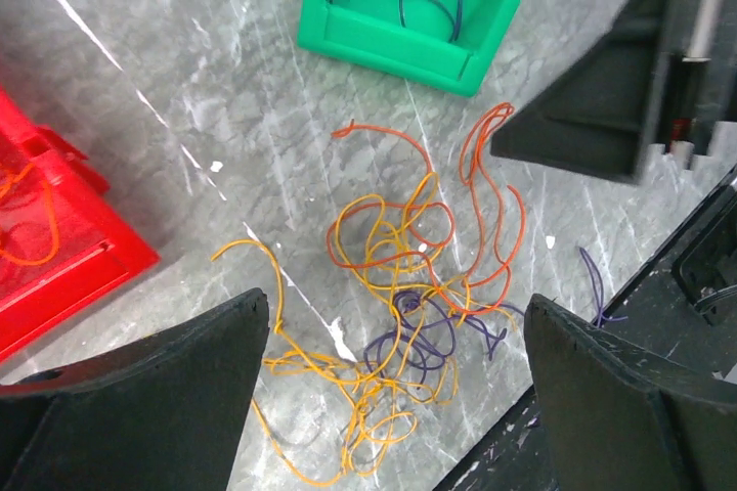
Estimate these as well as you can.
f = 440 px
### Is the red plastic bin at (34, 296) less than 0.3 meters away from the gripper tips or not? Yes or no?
Yes

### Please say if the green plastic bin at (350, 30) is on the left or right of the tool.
Left

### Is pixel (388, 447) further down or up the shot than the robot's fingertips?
Down

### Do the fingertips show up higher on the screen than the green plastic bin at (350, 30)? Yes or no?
No

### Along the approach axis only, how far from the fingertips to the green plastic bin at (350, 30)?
0.186 meters

